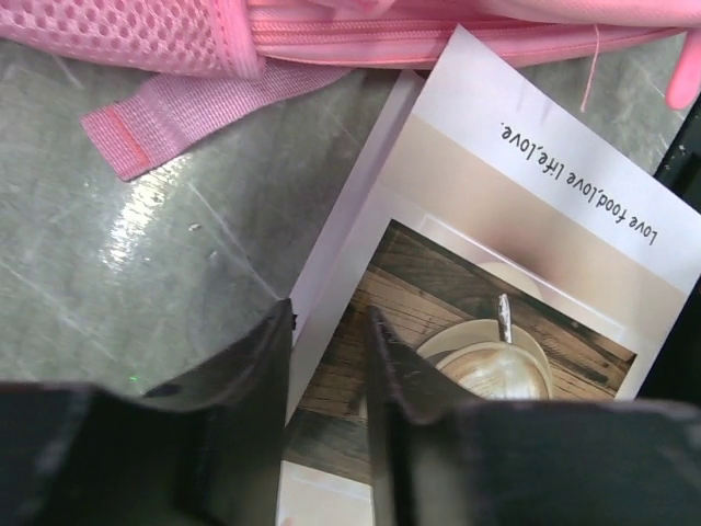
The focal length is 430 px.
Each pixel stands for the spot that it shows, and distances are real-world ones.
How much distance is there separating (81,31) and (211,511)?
0.371 feet

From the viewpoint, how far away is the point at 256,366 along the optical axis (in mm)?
90

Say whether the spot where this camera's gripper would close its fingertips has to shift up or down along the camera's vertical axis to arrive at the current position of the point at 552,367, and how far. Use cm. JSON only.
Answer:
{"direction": "down", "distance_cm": 2.4}

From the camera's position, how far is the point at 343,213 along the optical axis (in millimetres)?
186

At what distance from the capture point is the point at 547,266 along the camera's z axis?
0.165 meters

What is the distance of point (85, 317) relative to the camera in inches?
6.61

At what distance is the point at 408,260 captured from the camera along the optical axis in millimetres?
150

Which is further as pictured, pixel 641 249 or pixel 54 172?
pixel 641 249

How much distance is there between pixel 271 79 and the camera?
16.4cm

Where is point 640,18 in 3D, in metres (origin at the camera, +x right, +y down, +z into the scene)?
(0.083, -0.071, 0.121)

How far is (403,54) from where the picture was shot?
146 millimetres

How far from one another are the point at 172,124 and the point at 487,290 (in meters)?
0.134

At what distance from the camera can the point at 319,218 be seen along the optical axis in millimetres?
186

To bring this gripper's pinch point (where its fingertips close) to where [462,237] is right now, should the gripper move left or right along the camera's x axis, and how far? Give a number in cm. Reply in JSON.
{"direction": "right", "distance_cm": 4.7}

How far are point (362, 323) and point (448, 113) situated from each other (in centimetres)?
7.8

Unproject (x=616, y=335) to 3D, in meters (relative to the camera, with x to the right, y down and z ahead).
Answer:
(0.116, 0.030, 0.184)

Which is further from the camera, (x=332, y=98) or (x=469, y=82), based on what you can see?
(x=332, y=98)

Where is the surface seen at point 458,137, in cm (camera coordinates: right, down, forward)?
(3.8, -4.4, 14.7)

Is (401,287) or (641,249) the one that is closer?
(401,287)

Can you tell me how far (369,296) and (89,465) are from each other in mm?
117

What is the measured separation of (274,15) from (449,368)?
0.132 meters

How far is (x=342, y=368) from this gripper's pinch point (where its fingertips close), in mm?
18

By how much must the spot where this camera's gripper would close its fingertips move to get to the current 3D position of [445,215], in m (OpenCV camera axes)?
(0.040, -0.035, 0.001)

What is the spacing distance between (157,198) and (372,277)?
0.299ft

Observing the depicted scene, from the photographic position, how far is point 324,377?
148 mm
